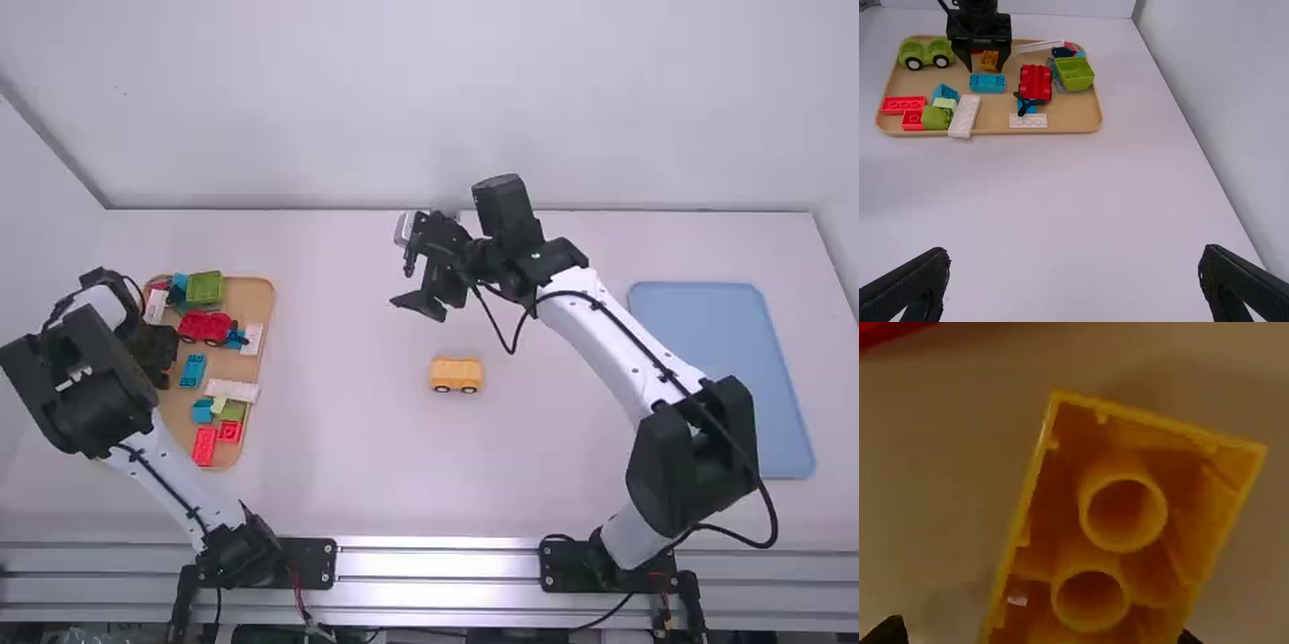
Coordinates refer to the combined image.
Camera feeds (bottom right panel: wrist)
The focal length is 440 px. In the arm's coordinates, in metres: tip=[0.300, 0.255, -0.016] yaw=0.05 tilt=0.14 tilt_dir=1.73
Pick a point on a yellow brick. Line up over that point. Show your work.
Yellow brick: at (1092, 602)
Where the gripper would land: (1024, 635)
Gap right in the picture ≈ 0.013 m
Gap up in the picture ≈ 0.016 m
Picture right, in the arm's axes = (cos(yaw), sin(yaw)) = (cos(0.05), sin(0.05)) = (0.999, 0.050)
Picture up, in the arm's axes = (-sin(yaw), cos(yaw)) = (-0.050, 0.999)
Move = gap right · picture right + gap up · picture up = 0.013 · (0.999, 0.050) + 0.016 · (-0.050, 0.999) = (0.012, 0.017) m
Goal = tip + move = (0.300, 0.255) + (0.012, 0.017) = (0.312, 0.272) m
Length of the move = √(0.012² + 0.017²) = 0.021 m
Lined up to begin with (within 0.02 m)? 0.021 ≥ 0.02, so no
